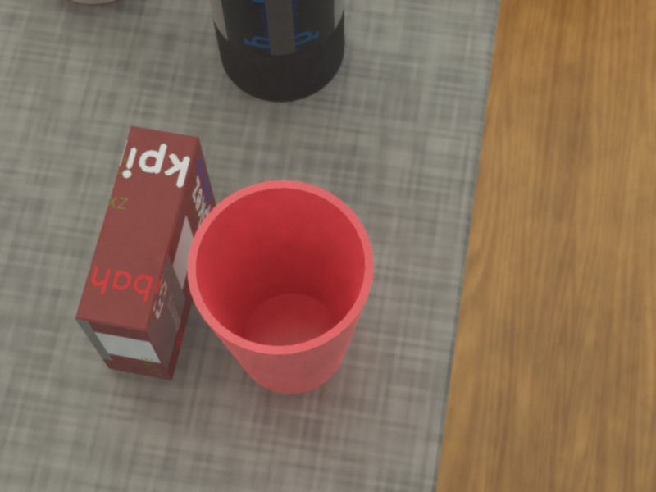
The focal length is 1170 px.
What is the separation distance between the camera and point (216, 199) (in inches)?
20.99

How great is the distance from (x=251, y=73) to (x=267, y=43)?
3.1 cm

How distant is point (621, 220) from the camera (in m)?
1.47

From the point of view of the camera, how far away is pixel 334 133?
0.55 meters

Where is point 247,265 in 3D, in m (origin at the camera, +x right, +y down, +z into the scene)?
(-0.033, 0.008, 0.475)

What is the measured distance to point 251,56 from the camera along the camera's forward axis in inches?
20.37

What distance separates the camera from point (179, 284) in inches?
18.98

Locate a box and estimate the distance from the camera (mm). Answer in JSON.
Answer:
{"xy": [147, 254], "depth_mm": 449}

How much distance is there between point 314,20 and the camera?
497 millimetres

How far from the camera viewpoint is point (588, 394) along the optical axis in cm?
139.0

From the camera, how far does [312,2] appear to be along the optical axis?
19.05 inches

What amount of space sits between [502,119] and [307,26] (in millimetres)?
1061

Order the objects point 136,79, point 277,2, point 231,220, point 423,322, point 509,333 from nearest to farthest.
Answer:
point 231,220 < point 277,2 < point 423,322 < point 136,79 < point 509,333

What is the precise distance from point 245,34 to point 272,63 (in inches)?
0.88

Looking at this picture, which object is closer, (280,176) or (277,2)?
(277,2)

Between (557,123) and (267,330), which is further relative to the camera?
(557,123)

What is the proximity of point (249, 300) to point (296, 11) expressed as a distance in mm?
123

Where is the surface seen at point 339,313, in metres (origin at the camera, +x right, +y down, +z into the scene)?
(0.005, 0.029, 0.495)
